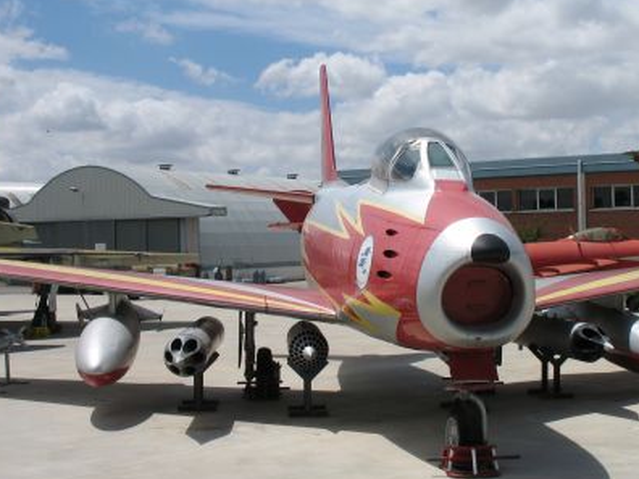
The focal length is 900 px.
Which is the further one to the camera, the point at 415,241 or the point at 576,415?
the point at 576,415

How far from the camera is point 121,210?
4687cm

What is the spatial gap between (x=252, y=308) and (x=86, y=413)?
2503mm

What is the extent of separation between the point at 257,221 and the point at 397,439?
41.2 m

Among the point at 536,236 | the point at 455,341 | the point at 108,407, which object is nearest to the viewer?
the point at 455,341

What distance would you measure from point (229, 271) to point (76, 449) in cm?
3201

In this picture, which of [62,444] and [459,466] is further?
[62,444]

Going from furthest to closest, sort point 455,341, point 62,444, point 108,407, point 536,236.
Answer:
point 536,236
point 108,407
point 62,444
point 455,341

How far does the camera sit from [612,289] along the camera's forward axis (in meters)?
11.4

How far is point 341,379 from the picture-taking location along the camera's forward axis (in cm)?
1402

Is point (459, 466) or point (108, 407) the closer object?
point (459, 466)

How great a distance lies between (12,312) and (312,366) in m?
21.5

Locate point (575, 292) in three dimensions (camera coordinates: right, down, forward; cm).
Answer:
(323, 68, 1114)

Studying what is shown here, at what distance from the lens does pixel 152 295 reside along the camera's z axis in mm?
11496

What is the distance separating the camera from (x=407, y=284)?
794 centimetres

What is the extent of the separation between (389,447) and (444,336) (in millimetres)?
1979

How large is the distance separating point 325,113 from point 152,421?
778cm

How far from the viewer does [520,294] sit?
7.58 m

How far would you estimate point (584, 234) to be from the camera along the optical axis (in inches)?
980

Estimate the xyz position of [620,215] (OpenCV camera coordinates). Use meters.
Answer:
(13.62, -1.09, 39.69)

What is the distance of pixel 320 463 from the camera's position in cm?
847

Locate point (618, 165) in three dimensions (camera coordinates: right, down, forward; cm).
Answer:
(1364, -338, 3992)

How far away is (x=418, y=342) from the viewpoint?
8.25m
